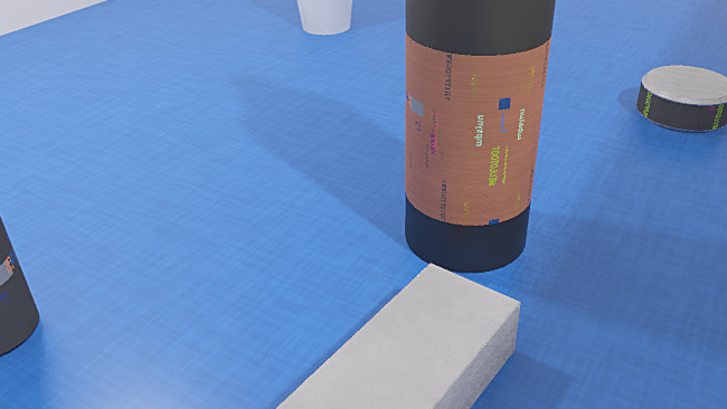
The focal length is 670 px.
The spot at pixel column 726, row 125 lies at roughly 61.9 cm from the camera.
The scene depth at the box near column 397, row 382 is 32.8 cm.
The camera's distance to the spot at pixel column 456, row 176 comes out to 41.4 cm.
